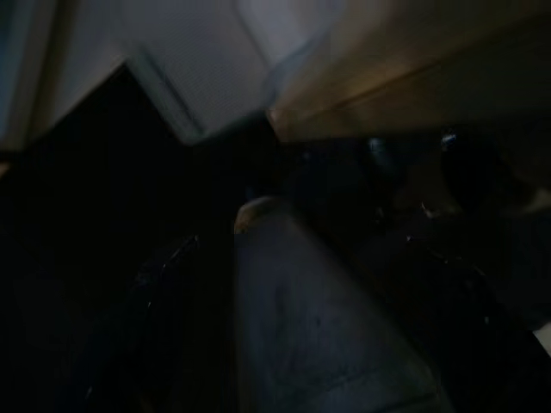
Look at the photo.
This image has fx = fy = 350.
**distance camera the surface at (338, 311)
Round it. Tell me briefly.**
Looks like 4 inches.

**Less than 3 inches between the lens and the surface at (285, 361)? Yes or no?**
No

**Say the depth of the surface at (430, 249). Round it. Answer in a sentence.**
The depth is 4 inches.

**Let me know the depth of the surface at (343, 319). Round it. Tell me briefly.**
Depth: 4 inches.

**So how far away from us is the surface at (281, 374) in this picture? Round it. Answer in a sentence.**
The surface at (281, 374) sits about 4 inches away.

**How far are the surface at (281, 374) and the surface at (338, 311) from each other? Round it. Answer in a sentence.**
It comes to 1 inch.

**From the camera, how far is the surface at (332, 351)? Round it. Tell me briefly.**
3 inches from the camera.

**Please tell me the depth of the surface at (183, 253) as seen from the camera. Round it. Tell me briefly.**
4 inches.

